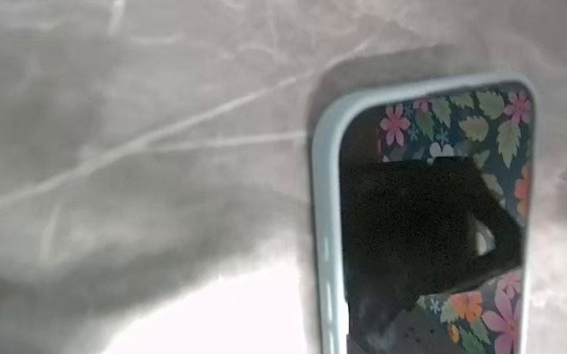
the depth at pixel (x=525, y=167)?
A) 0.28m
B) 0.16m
B
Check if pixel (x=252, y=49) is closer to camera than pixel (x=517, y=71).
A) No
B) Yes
B
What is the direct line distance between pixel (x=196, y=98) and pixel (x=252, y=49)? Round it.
0.02m
